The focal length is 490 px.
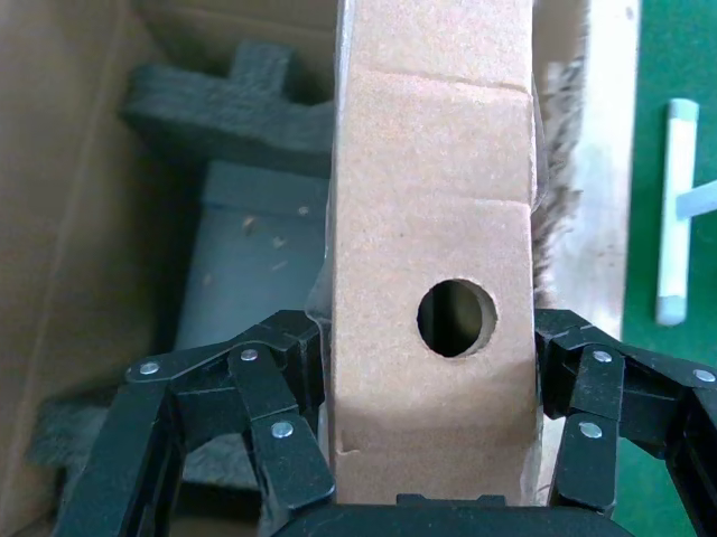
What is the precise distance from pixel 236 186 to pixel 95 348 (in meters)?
0.189

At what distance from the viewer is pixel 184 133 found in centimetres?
41.9

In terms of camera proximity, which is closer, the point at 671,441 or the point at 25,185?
the point at 671,441

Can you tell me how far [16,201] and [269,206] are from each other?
21.4 cm

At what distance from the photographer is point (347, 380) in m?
0.114

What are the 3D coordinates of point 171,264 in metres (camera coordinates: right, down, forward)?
(-0.176, -0.004, 0.480)

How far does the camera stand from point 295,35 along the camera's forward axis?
42.0 centimetres

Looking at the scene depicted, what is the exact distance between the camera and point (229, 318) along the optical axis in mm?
490

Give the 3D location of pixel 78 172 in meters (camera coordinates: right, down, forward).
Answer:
(-0.200, -0.069, 0.368)

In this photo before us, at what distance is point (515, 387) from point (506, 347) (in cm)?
1.0

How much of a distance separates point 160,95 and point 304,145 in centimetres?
11.8

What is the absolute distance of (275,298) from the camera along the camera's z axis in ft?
1.616

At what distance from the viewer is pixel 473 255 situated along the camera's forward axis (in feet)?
0.393

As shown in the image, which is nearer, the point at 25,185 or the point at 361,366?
the point at 361,366

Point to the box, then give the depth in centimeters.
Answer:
(429, 200), 12.0 centimeters

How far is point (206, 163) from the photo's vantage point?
47.5 centimetres

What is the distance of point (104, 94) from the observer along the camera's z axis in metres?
0.382
